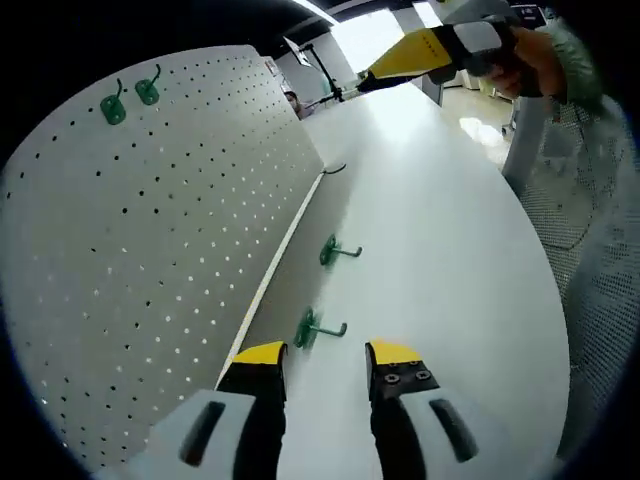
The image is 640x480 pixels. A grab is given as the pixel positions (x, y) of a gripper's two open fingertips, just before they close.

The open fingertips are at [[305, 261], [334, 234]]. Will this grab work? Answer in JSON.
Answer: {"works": false, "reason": "misses"}

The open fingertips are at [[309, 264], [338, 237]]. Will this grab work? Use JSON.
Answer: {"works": false, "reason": "slips"}

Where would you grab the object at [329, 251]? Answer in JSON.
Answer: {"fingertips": [[315, 271], [347, 242]]}

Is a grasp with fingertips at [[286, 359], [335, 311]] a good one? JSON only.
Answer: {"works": true}

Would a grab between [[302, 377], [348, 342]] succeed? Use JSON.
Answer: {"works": false, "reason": "misses"}

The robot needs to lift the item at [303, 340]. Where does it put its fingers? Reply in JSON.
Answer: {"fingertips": [[290, 345], [325, 320]]}

